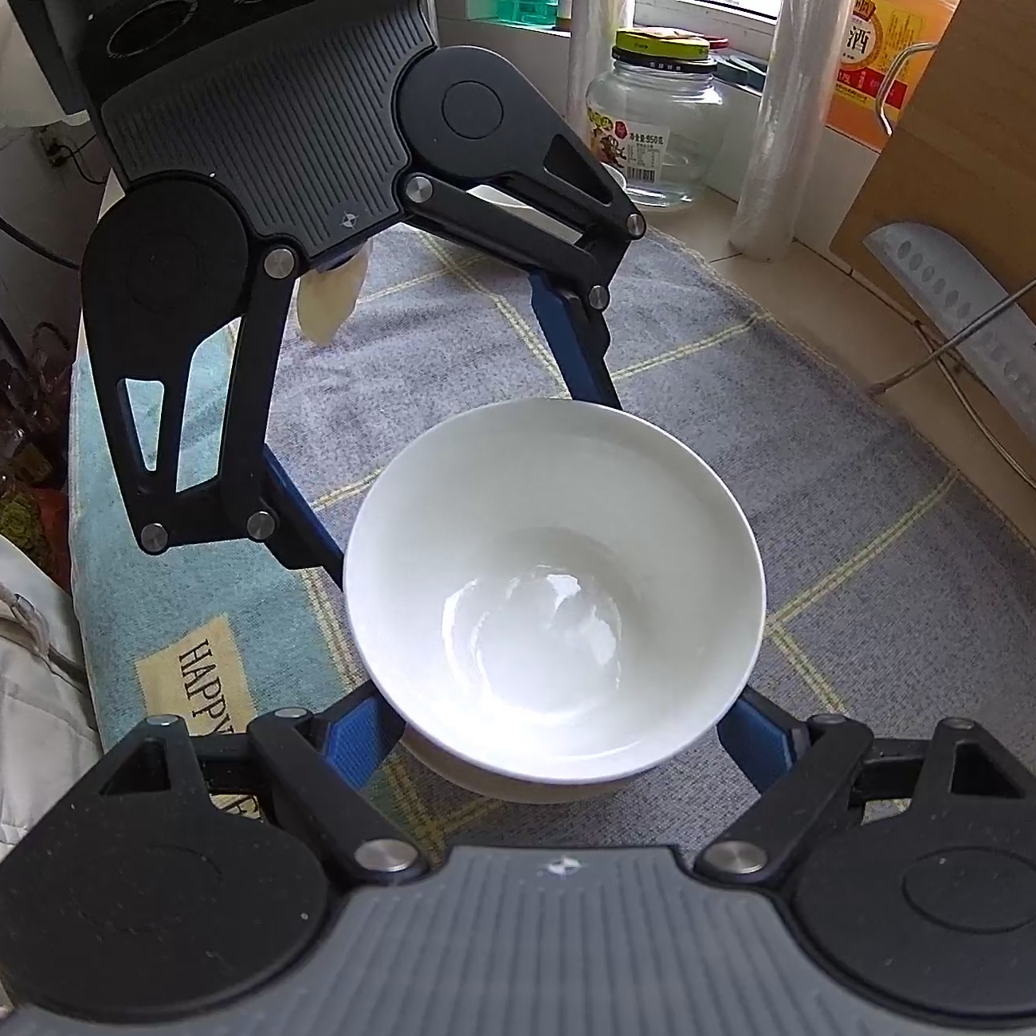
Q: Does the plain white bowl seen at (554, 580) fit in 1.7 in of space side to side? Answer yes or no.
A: No.
